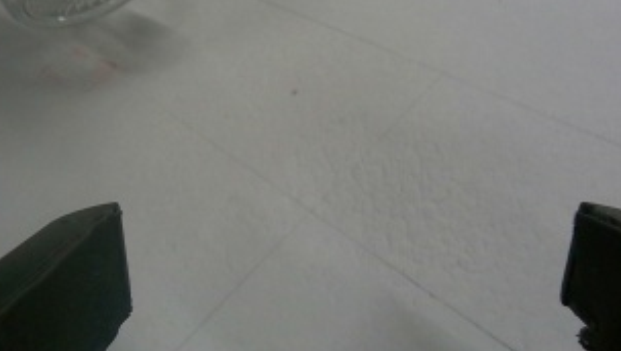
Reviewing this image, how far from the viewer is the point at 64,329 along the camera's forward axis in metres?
0.07

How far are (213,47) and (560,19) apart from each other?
0.586 feet

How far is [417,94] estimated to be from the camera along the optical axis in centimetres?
20.5

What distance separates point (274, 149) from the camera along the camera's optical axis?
198mm

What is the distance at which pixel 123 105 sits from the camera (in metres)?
0.23

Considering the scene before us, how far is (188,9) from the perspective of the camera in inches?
10.74

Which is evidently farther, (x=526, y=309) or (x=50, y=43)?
(x=50, y=43)

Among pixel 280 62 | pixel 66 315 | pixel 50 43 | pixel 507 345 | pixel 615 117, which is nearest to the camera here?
pixel 66 315

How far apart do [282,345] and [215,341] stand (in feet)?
0.08

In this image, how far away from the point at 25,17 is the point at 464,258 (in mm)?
305

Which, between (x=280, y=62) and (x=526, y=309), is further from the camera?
(x=280, y=62)

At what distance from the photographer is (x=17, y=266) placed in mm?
65

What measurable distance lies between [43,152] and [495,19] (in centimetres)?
23.7

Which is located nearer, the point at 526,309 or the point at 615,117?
the point at 526,309

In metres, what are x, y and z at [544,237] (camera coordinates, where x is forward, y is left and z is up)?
(0.159, -0.084, -0.022)

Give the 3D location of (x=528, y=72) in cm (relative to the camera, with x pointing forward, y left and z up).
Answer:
(20.4, -9.9, 4.7)

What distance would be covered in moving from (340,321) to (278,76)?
127mm

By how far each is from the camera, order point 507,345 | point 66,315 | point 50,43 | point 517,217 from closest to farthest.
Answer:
point 66,315
point 507,345
point 517,217
point 50,43

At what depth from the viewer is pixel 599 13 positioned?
22.2 centimetres

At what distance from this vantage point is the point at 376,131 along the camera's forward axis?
7.71 inches

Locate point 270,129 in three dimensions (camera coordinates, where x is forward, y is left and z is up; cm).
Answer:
(20.5, 1.8, 2.1)

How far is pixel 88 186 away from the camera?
20.2cm
